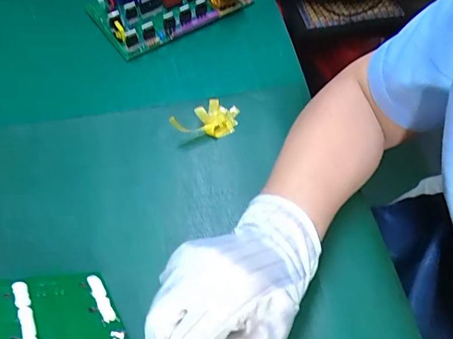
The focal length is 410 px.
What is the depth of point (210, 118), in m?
0.418
